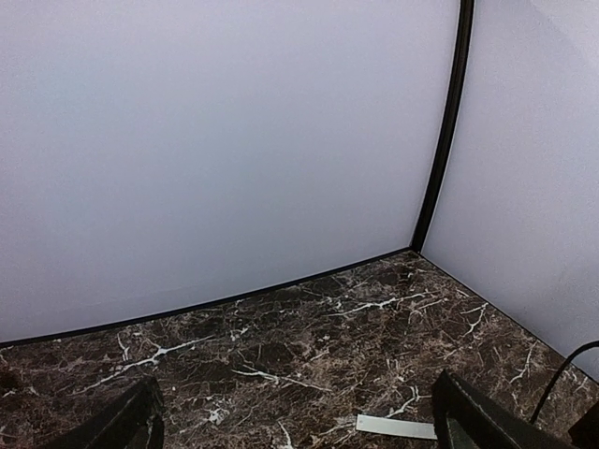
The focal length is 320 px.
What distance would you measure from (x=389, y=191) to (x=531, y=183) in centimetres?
38.5

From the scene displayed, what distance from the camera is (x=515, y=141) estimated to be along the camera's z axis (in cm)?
66.6

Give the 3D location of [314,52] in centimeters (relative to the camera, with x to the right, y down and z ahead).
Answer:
(4.4, -32.9, 54.9)

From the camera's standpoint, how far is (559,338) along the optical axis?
59.7cm

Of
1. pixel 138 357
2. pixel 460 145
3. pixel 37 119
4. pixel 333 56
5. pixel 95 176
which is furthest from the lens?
pixel 460 145

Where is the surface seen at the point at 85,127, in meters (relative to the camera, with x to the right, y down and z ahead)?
(-0.318, -0.151, 0.409)

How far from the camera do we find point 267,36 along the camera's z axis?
491 mm

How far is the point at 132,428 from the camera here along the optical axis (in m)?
0.070

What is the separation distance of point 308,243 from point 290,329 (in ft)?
0.728

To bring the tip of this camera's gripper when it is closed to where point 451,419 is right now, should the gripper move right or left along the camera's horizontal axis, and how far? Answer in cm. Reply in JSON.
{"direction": "right", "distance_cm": 4.6}

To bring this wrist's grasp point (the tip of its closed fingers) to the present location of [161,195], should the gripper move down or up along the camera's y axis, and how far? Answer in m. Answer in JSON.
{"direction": "up", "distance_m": 0.107}

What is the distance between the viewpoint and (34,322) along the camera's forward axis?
470 millimetres

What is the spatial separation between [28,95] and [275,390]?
60.2 cm

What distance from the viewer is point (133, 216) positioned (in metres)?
0.511

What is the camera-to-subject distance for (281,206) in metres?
0.667

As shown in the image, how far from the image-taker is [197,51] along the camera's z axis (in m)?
0.448

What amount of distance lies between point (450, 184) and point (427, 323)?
44.4 centimetres

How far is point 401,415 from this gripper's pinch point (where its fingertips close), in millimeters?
461

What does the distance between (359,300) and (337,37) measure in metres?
0.565

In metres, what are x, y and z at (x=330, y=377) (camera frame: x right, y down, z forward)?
(0.067, 0.260, 0.506)

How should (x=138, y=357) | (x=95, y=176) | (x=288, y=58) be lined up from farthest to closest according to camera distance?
(x=288, y=58) → (x=138, y=357) → (x=95, y=176)

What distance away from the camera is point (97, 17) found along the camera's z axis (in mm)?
342

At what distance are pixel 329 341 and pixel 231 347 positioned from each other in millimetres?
185

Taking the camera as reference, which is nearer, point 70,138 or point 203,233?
point 70,138

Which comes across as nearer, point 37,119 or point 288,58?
point 37,119

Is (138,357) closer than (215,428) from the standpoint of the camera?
No

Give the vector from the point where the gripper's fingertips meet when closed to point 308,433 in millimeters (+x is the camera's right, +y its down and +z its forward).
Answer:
(22, 252, 313)
